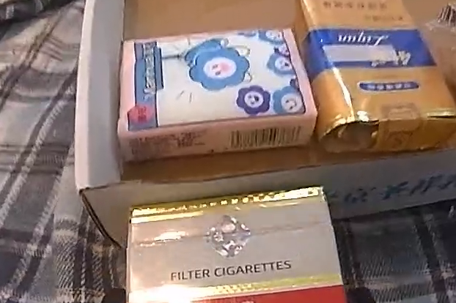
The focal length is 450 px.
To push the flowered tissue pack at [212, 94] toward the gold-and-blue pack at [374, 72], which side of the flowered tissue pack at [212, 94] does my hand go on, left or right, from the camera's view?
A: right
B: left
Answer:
B
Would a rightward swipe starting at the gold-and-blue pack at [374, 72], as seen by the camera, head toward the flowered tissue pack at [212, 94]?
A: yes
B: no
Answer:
B
